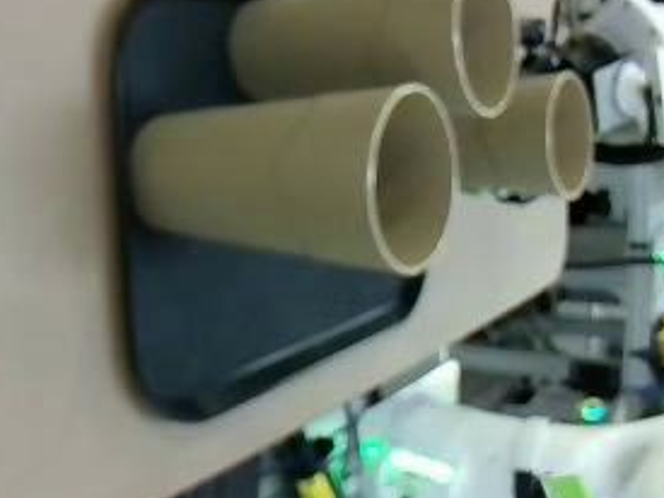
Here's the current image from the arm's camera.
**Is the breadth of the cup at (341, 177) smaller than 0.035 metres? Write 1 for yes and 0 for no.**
0

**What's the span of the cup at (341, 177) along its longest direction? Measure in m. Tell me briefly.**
End to end, the cup at (341, 177) spans about 0.166 metres.

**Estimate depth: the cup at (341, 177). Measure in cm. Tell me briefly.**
The z-distance from the camera to the cup at (341, 177) is 37.1 centimetres.

